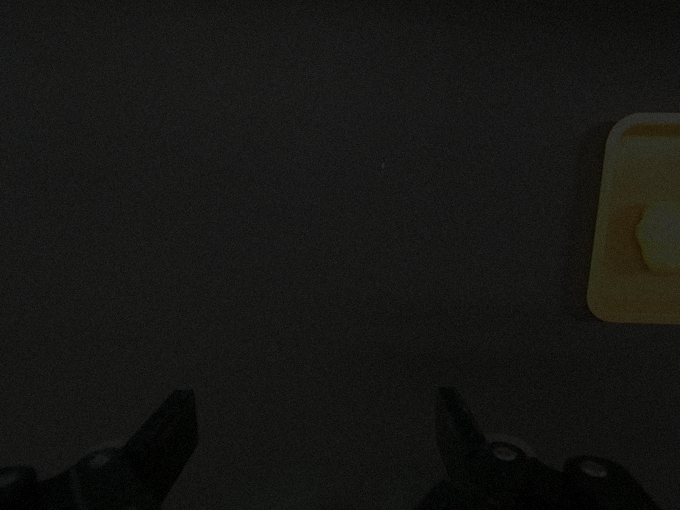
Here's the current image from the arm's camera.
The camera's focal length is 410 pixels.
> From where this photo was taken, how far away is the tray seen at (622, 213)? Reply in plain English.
Close to 53.6 centimetres.
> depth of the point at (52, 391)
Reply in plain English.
It's about 64.0 centimetres away.
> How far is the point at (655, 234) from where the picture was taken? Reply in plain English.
Its depth is about 50.1 centimetres.
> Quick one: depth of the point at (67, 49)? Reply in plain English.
The depth is 54.7 centimetres.
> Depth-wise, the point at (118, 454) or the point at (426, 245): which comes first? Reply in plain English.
Looks like the point at (118, 454).
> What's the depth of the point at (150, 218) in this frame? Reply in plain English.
Depth: 58.1 centimetres.
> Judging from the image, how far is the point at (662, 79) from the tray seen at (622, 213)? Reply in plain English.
Roughly 16.9 centimetres in a straight line.
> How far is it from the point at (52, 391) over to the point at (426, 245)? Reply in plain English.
That's roughly 61.8 centimetres.
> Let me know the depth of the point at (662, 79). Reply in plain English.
Depth: 50.9 centimetres.
